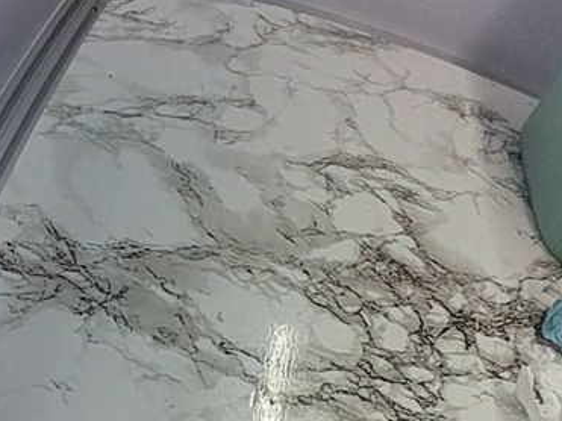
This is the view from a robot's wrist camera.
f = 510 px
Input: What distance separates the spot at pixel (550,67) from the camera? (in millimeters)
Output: 551
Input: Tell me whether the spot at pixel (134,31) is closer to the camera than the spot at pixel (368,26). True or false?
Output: True.
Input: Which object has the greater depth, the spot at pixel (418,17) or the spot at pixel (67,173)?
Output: spot at pixel (418,17)
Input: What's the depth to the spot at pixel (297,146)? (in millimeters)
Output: 414
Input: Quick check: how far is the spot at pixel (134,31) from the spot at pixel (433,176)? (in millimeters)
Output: 302
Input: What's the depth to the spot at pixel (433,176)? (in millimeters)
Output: 438
